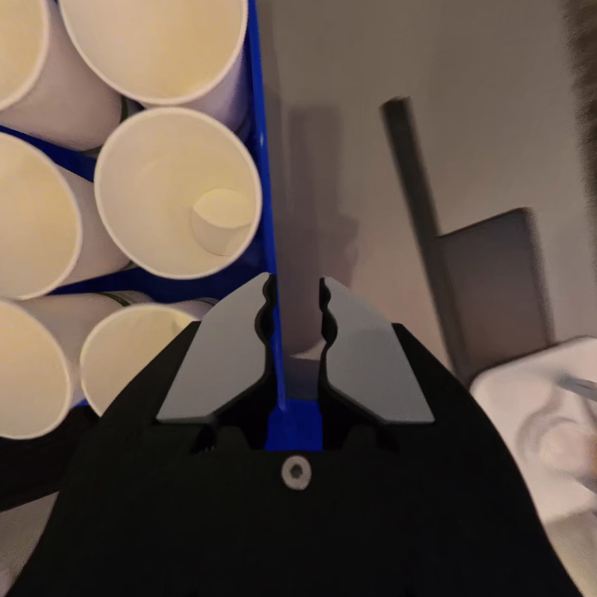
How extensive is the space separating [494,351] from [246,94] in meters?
0.344

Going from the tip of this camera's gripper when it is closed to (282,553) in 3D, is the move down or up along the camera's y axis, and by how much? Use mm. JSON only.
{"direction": "down", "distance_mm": 50}

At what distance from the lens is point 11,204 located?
14.2 centimetres

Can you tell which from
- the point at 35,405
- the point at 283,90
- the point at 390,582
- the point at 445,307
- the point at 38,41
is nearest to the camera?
the point at 390,582

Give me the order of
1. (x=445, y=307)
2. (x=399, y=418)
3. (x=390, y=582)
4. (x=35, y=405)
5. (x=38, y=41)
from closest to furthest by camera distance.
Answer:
(x=390, y=582) < (x=399, y=418) < (x=38, y=41) < (x=35, y=405) < (x=445, y=307)

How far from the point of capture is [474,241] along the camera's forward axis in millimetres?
262

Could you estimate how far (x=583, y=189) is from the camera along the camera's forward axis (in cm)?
25.7

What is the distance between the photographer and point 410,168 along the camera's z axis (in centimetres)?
24.7

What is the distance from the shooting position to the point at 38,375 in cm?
15.2

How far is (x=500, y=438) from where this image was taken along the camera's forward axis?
2.33 inches

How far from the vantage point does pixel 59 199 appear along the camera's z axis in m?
0.139

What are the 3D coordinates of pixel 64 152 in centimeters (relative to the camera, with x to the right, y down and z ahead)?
(-18.7, -11.7, 20.0)

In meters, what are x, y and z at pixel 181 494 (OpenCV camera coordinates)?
(-0.021, 0.035, 0.045)

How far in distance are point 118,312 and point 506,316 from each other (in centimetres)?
36.1

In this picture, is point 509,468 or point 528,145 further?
point 528,145

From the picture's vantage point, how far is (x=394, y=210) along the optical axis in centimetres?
25.3

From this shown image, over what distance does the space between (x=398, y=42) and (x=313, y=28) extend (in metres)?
0.078

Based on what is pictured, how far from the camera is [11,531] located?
11.31 inches

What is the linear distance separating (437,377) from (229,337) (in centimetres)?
6.6

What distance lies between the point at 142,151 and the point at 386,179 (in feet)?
0.683

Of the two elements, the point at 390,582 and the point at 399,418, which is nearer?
the point at 390,582

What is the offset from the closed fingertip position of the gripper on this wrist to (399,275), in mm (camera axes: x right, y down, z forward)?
(107, -14, 122)

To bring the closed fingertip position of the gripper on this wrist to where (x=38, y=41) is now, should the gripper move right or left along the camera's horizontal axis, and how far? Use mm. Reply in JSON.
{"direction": "left", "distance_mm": 133}

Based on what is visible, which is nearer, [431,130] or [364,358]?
[364,358]

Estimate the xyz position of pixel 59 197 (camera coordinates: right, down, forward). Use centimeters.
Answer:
(-13.2, -5.6, 13.9)

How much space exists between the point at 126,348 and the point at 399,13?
35.4 cm

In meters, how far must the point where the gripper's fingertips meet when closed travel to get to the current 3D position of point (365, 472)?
0.105
